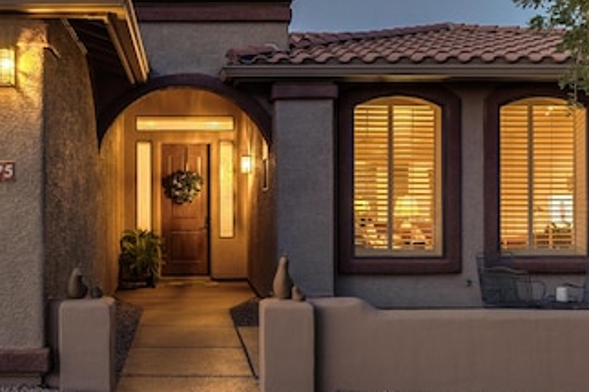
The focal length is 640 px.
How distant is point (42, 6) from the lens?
4.87 metres

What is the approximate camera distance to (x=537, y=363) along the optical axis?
223 inches

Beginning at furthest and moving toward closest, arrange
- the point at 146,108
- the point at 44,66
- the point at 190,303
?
the point at 146,108 → the point at 190,303 → the point at 44,66

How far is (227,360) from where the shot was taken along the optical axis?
652 centimetres

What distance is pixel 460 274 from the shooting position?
8.54 meters

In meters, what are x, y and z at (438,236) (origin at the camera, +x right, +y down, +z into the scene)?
(1.81, 0.51, 8.61)

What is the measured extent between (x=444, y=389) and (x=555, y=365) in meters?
0.94

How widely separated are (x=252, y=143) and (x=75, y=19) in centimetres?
560

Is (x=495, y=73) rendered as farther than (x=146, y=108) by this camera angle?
No

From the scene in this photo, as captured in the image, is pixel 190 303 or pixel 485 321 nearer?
pixel 485 321

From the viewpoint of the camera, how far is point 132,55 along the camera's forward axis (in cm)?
680

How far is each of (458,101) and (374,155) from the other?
1.25m

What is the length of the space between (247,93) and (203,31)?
1.14 meters

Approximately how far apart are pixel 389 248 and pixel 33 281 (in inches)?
190

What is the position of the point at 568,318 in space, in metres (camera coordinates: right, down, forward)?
(2.22, 1.01, 5.67)

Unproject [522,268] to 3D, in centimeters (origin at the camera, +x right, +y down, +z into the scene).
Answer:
(279, 91, 848)

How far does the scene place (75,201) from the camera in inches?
264

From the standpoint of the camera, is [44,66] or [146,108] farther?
[146,108]

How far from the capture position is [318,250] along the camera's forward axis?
8160 millimetres

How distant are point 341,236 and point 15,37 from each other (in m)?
4.78

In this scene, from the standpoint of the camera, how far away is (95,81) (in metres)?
8.30

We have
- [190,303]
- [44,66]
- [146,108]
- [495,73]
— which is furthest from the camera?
[146,108]

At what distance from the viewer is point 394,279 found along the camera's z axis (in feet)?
27.8
